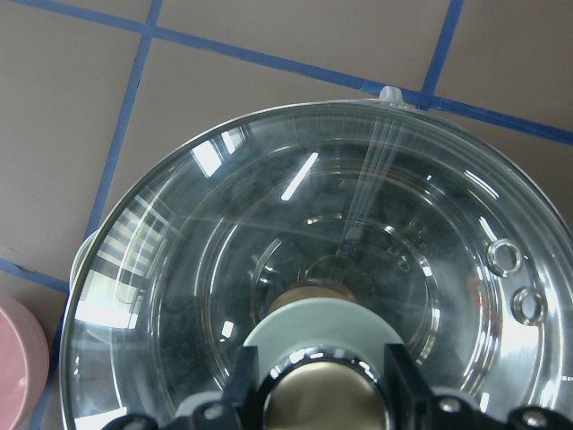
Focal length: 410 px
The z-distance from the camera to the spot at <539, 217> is nineteen centimetres.
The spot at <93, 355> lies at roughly twenty centimetres from the camera.
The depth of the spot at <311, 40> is thirty-four centimetres.
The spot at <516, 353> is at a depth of twenty-one centimetres.
